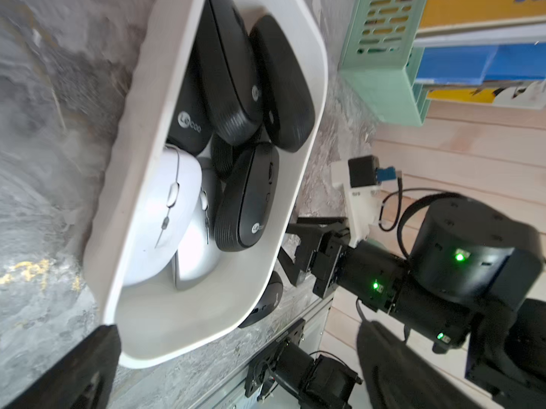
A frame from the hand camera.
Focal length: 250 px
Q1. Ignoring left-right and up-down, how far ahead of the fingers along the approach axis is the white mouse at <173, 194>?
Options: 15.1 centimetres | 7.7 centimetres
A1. 7.7 centimetres

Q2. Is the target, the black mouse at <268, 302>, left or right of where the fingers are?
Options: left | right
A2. right

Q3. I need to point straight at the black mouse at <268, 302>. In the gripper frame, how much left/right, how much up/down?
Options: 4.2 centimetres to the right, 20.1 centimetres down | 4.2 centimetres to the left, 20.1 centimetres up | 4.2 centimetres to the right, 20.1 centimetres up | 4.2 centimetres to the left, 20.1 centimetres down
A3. 4.2 centimetres to the right, 20.1 centimetres down

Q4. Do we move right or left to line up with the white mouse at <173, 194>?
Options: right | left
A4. left

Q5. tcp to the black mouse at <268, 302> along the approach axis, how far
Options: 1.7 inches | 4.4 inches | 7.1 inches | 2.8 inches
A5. 7.1 inches

